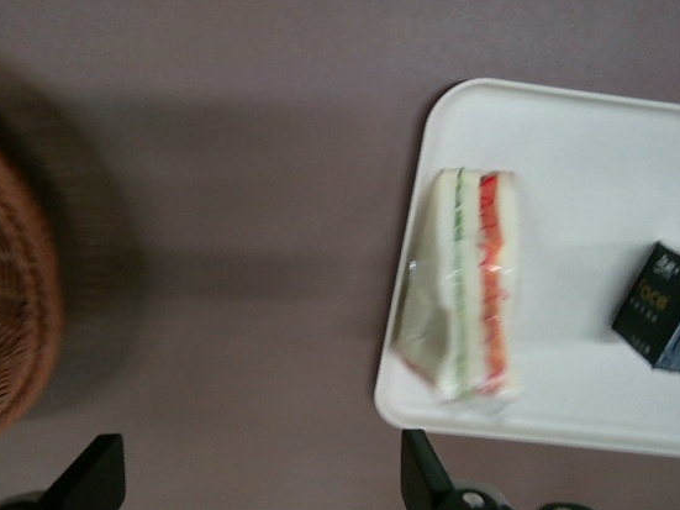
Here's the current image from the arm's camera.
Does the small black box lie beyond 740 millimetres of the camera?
No
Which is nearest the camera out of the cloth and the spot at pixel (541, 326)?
Not in view
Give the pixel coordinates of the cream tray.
(599, 158)
